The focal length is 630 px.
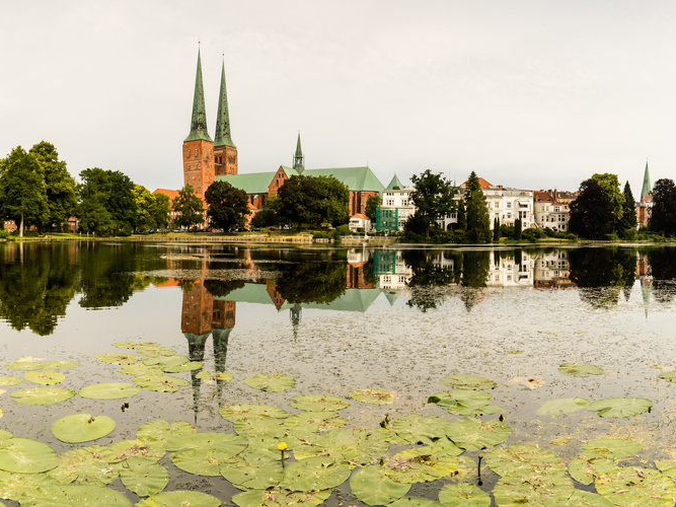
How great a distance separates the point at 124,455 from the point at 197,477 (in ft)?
2.33

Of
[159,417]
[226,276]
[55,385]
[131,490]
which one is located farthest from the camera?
[226,276]

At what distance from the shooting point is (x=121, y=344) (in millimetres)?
10128

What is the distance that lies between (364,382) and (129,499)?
3802mm

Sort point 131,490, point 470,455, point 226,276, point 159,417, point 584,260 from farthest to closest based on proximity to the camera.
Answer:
point 584,260
point 226,276
point 159,417
point 470,455
point 131,490

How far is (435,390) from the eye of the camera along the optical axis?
728cm

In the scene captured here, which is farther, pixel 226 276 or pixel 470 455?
pixel 226 276

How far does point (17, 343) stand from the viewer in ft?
33.5

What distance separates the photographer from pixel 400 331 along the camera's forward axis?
11.7 m

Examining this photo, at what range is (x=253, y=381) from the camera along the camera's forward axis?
298 inches

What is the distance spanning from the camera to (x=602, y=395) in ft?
23.4

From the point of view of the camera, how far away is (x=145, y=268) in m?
29.1

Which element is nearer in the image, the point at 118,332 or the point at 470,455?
the point at 470,455

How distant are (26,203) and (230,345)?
221 feet

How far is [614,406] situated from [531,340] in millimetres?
4151

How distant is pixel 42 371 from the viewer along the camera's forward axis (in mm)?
8008

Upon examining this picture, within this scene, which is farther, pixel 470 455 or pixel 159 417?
pixel 159 417

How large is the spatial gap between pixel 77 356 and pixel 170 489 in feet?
17.5

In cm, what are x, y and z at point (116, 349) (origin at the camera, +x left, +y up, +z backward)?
(338, -146, -969)

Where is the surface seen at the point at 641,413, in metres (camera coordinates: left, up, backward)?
(-3.07, -1.62, -6.35)

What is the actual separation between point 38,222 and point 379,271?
2409 inches

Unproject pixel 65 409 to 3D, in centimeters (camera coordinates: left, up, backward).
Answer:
(277, -158, -648)

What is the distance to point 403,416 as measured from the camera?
6.20 metres
